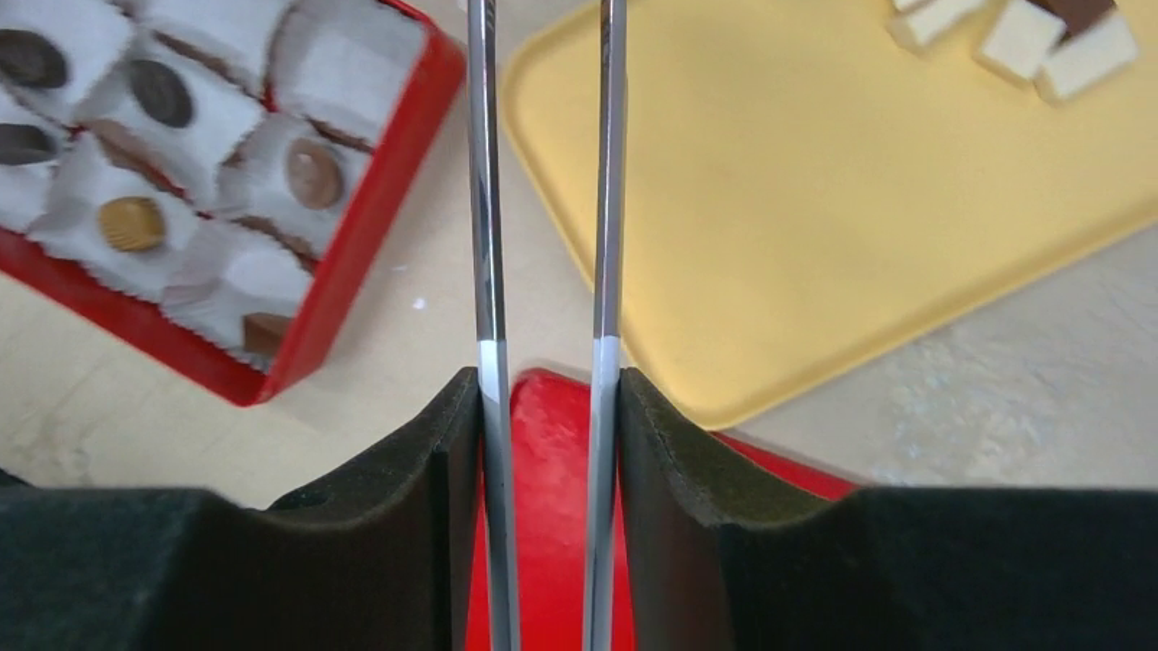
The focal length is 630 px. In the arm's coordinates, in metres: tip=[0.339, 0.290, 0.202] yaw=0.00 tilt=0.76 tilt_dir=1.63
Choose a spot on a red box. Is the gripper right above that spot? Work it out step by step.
Red box: pixel (130, 318)
Going straight down, the gripper lands at: (576, 296)
Gap right in the picture ≈ -0.222 m
Gap up in the picture ≈ -0.007 m
Picture right, in the arm's axes = (cos(yaw), sin(yaw)) = (cos(0.00), sin(0.00)) = (1.000, 0.000)
Picture up, in the arm's axes = (-sin(yaw), cos(yaw)) = (0.000, 1.000)
Move = gap right × picture right + gap up × picture up = -0.222 × (1.000, 0.000) + (-0.007) × (0.000, 1.000) = (-0.222, -0.007) m
Goal = tip + move = (0.339, 0.290) + (-0.222, -0.007) = (0.117, 0.283) m
Distance to move = √((-0.222)² + (-0.007)²) = 0.222 m
Lined up (within 0.02 m)? 0.222 ≥ 0.02, so no
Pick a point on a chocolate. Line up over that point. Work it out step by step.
Chocolate: pixel (7, 145)
Going straight down, the gripper lands at: (576, 296)
Gap right in the picture ≈ -0.292 m
Gap up in the picture ≈ 0.081 m
Picture right, in the arm's axes = (cos(yaw), sin(yaw)) = (cos(0.00), sin(0.00)) = (1.000, 0.000)
Picture up, in the arm's axes = (-sin(yaw), cos(yaw)) = (0.000, 1.000)
Move = gap right × picture right + gap up × picture up = -0.292 × (1.000, 0.000) + 0.081 × (0.000, 1.000) = (-0.292, 0.081) m
Goal = tip + move = (0.339, 0.290) + (-0.292, 0.081) = (0.047, 0.371) m
Distance to move = √((-0.292)² + 0.081²) = 0.303 m
Lined up before the move (within 0.02 m)? 0.303 ≥ 0.02, so no
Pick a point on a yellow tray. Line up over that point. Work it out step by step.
Yellow tray: pixel (867, 185)
Going straight down, the gripper lands at: (576, 296)
Gap right in the picture ≈ 0.146 m
Gap up in the picture ≈ 0.057 m
Picture right, in the arm's axes = (cos(yaw), sin(yaw)) = (cos(0.00), sin(0.00)) = (1.000, 0.000)
Picture up, in the arm's axes = (-sin(yaw), cos(yaw)) = (0.000, 1.000)
Move = gap right × picture right + gap up × picture up = 0.146 × (1.000, 0.000) + 0.057 × (0.000, 1.000) = (0.146, 0.057) m
Goal = tip + move = (0.339, 0.290) + (0.146, 0.057) = (0.485, 0.347) m
Distance to move = √(0.146² + 0.057²) = 0.157 m
Lined up before the move (within 0.02 m)? 0.157 ≥ 0.02, so no
